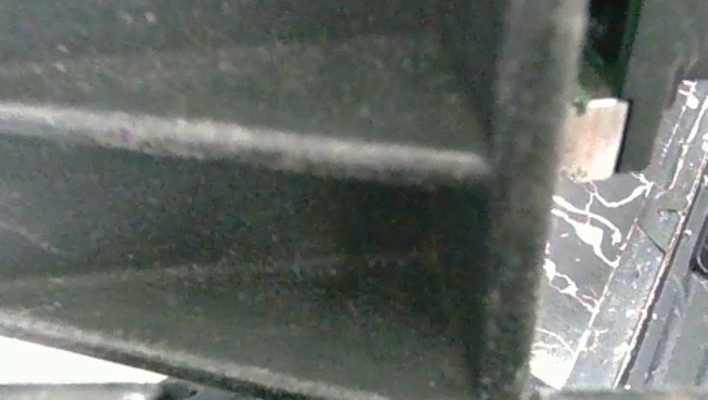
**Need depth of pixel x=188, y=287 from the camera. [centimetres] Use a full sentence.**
The camera is separated from pixel x=188, y=287 by 5.8 centimetres.

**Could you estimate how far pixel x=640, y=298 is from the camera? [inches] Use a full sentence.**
Seen from the camera, pixel x=640, y=298 lies at a depth of 16.7 inches.

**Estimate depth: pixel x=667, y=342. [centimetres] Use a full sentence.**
From where the picture was taken, pixel x=667, y=342 is about 41.1 centimetres away.

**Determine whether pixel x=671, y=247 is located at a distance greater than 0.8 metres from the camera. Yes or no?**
no

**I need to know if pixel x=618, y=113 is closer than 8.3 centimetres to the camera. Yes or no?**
yes

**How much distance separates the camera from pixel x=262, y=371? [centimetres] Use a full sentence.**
Measured from the camera, pixel x=262, y=371 is 5.3 centimetres away.

